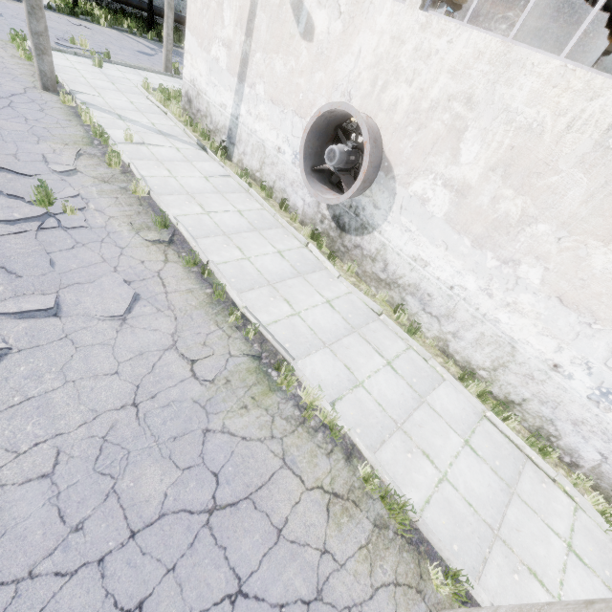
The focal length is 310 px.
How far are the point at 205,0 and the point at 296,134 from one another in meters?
6.06

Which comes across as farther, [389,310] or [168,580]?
[389,310]

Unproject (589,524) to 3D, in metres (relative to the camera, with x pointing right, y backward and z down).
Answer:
(5.01, -5.41, 3.86)

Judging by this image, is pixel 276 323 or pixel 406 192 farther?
pixel 406 192

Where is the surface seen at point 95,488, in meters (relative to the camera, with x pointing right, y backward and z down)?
(-2.41, -3.50, 2.08)

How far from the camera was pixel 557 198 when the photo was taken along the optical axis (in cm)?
522

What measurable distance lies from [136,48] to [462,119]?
22.1 metres

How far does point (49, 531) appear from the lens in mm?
3139

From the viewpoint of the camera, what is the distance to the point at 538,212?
5.44m

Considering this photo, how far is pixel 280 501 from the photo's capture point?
4.04 m

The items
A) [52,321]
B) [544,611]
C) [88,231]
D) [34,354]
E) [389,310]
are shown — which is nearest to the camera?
[544,611]

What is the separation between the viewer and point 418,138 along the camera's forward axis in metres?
6.54

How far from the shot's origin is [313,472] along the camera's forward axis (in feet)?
14.5

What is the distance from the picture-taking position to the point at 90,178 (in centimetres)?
766

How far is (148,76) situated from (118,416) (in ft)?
59.6

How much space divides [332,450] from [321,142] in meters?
7.51

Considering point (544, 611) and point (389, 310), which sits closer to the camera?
point (544, 611)

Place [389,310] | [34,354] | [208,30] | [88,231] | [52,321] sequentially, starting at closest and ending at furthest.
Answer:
[34,354]
[52,321]
[88,231]
[389,310]
[208,30]

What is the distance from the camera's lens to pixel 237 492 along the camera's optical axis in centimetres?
394

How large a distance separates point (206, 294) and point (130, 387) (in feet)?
7.70

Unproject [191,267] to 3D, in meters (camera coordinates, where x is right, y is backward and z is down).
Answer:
(-2.47, -6.62, -0.84)

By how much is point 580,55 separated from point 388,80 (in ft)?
61.7

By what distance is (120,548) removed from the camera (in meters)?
3.22
